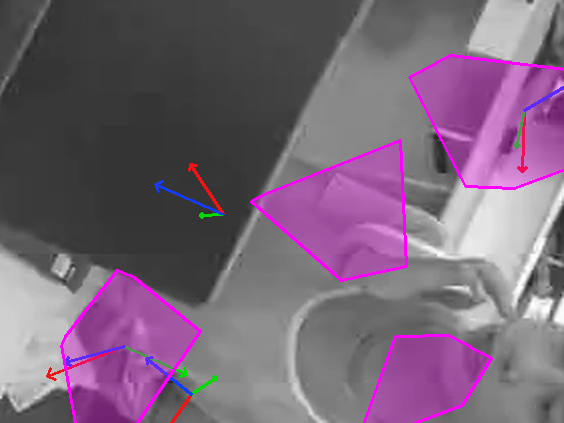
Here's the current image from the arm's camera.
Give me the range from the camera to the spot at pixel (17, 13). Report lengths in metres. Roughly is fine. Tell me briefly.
Roughly 0.34 m from the viewpoint.
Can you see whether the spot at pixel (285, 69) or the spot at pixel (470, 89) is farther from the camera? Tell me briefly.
Probably the spot at pixel (470, 89).
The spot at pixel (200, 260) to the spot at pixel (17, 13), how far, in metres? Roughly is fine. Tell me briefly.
Roughly 0.13 m.
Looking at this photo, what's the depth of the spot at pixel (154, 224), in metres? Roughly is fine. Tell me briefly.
About 0.39 m from the camera.
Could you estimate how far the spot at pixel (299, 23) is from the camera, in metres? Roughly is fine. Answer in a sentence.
That's 0.39 m.
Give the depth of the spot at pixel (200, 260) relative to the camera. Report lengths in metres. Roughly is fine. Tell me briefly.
Approximately 0.38 m.
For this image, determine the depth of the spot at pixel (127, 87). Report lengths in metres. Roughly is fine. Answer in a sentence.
I'd say 0.41 m.
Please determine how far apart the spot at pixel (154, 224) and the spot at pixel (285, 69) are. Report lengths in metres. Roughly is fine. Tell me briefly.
~0.09 m
